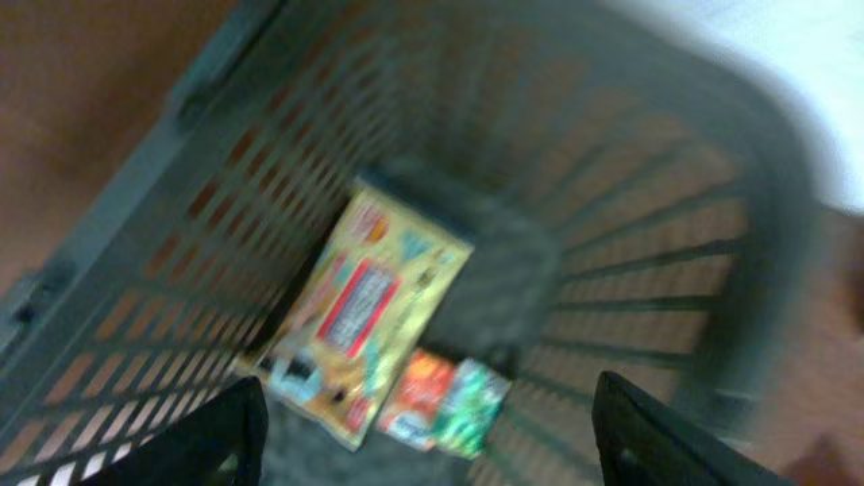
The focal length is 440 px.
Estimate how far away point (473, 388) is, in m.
0.357
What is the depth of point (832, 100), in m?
0.416
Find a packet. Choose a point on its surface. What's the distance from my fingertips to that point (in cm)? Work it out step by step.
Where the fingertips would meet: pixel (430, 399), depth ≈ 9.5 cm
Packet: pixel (375, 251), depth ≈ 36.5 cm
Ahead = object depth − fingertip depth = 36.5 − 9.5 = 27.0 cm
Right of the fingertips ≈ -4.8 cm
Down from the fingertips ≈ -2.7 cm
Straight-line distance = √(ahead² + right² + down²) = √(27.0² + (-4.8)² + (-2.7)²) = 27.6 cm
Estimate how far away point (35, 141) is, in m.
0.380
